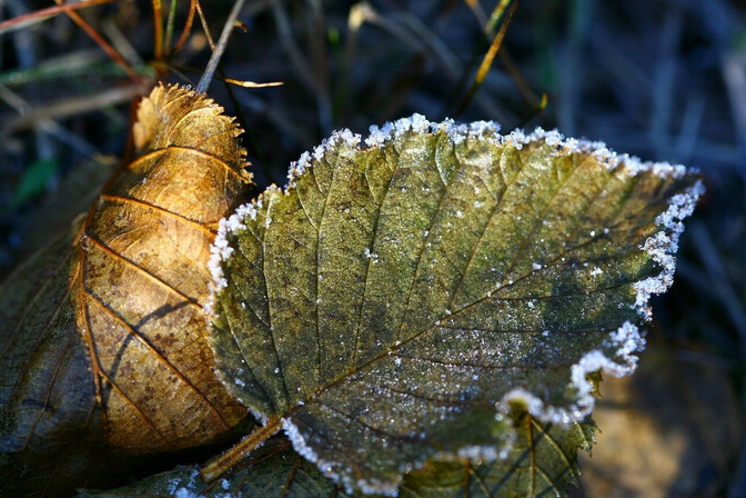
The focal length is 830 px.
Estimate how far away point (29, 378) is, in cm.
10.8
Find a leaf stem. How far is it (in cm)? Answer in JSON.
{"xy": [239, 450], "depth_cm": 10.4}
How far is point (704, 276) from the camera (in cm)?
17.2
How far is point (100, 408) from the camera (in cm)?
10.5
